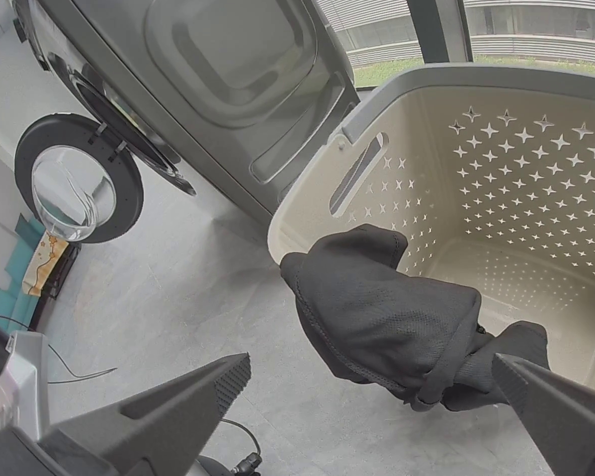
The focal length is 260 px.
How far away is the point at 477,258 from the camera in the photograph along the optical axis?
1.346ft

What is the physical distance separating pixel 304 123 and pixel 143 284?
3.481ft

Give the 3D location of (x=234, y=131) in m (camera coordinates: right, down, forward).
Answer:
(-0.105, -0.166, 0.403)

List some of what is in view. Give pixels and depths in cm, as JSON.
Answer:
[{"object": "garment", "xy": [383, 321], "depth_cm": 14.1}]

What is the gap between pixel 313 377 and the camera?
500 millimetres

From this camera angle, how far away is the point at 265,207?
0.486 m

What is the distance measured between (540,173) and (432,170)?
0.146 m

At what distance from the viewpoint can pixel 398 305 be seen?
143 millimetres

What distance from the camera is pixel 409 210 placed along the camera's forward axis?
0.345 meters

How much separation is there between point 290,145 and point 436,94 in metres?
0.294

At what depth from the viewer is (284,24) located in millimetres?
386

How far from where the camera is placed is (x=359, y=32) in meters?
0.654

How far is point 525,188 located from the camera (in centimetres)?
25.1

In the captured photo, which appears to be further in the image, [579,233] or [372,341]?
[579,233]

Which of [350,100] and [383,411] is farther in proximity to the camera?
[350,100]

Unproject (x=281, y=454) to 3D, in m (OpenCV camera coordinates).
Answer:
(-0.055, 0.435, 0.451)

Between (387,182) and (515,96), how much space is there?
17.5cm

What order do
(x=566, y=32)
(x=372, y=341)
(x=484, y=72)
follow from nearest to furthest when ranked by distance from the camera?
(x=372, y=341), (x=484, y=72), (x=566, y=32)
